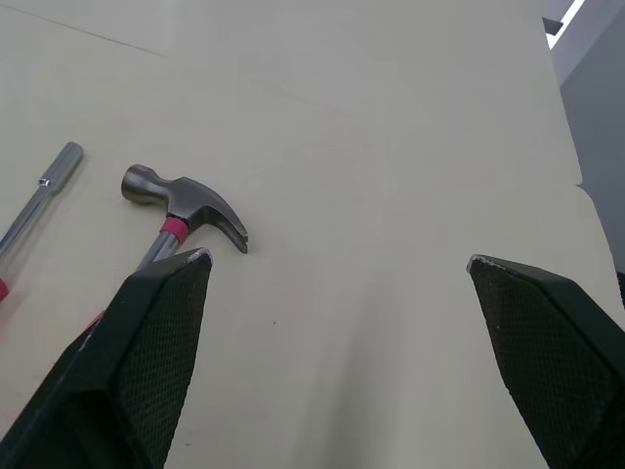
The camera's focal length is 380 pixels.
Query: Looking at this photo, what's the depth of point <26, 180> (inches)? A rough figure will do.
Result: Around 8in.
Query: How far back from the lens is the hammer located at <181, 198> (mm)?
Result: Around 199mm.
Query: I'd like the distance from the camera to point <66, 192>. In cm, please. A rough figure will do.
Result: Around 20cm.
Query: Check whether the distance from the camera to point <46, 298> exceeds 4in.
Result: Yes.
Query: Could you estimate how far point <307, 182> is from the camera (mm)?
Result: Around 235mm.
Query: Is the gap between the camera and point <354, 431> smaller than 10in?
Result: Yes.
